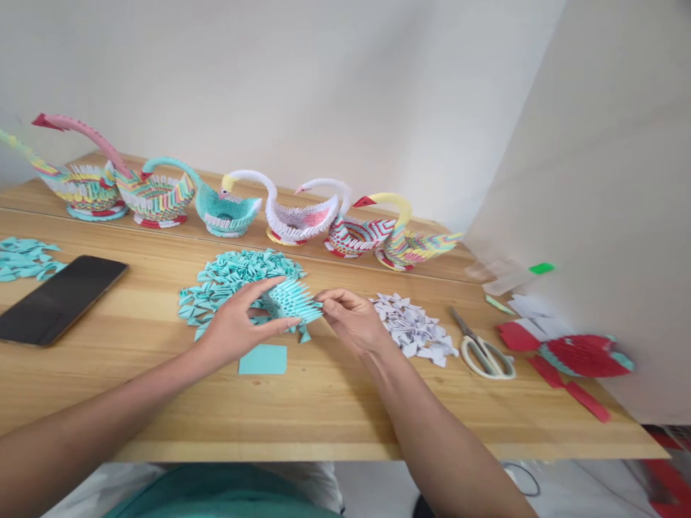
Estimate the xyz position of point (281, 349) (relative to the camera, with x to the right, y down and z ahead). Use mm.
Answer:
(-91, 173, 317)

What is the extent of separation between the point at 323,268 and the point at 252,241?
0.175 metres

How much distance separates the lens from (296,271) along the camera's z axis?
0.426m

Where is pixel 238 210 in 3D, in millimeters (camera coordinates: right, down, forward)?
(-232, -144, 455)

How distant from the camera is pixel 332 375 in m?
0.328

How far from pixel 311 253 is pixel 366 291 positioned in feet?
0.527

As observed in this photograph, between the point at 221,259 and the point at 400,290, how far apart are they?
0.396 m

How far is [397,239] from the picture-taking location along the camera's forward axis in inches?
21.44

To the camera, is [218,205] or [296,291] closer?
[296,291]

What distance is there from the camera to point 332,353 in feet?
1.161

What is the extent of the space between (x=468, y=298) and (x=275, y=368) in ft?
1.700

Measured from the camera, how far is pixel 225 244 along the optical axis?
418 mm

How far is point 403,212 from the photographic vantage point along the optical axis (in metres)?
0.509

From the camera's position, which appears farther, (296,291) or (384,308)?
(384,308)

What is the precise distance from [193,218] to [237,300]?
1.154 ft

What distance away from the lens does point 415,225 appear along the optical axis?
95.2cm

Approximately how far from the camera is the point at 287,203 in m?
0.643

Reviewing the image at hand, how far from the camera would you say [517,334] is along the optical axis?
597mm

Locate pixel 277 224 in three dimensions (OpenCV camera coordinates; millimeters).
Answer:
(-133, -91, 430)

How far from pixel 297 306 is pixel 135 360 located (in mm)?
218
